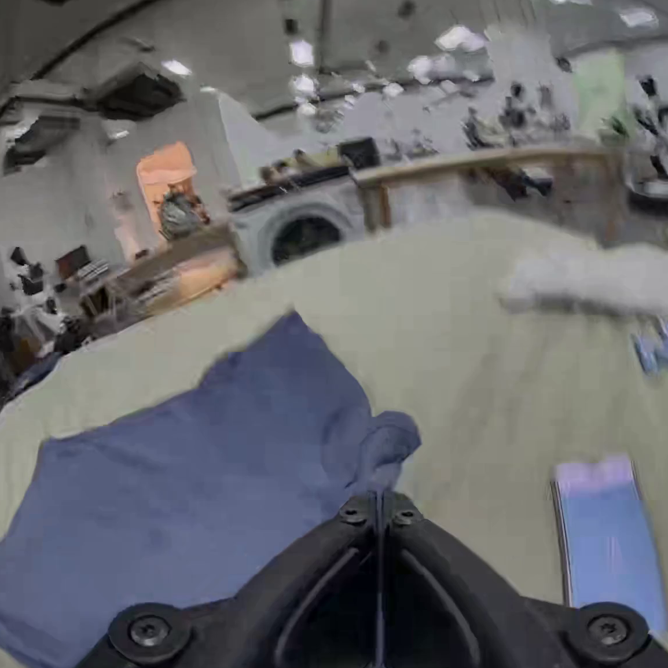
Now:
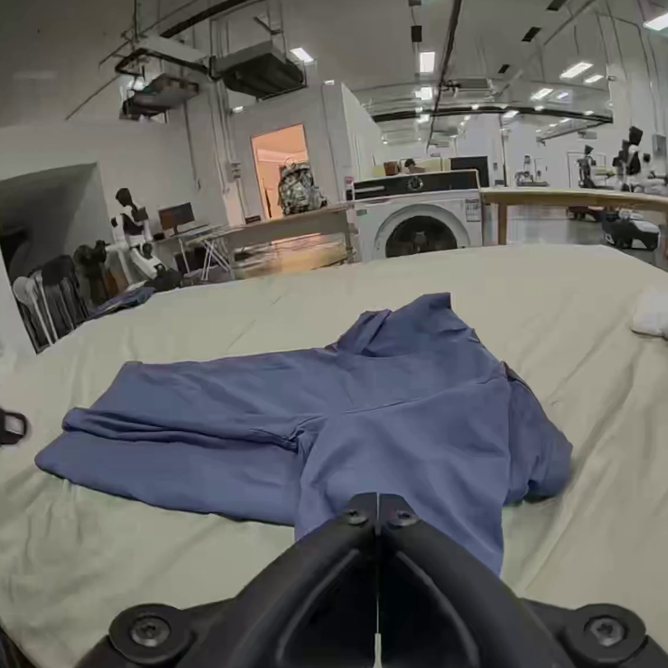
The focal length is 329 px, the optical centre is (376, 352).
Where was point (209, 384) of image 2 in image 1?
[111, 449]
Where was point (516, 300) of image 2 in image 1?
[383, 294]
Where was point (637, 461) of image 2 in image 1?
[497, 455]
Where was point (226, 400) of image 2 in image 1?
[126, 465]
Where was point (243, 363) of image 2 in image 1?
[136, 422]
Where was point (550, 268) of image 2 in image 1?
[423, 249]
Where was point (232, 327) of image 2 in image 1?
[127, 383]
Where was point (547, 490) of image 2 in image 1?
hidden
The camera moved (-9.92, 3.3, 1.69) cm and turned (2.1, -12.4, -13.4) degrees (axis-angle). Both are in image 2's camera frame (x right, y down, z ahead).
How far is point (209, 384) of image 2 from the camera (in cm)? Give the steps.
Same point in image 1: (111, 449)
Lens distortion: too large to triangulate
Depth ~ 45.7 cm
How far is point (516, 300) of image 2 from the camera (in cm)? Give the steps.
Same point in image 1: (383, 294)
Lens distortion: too large to triangulate
Depth ~ 58.6 cm
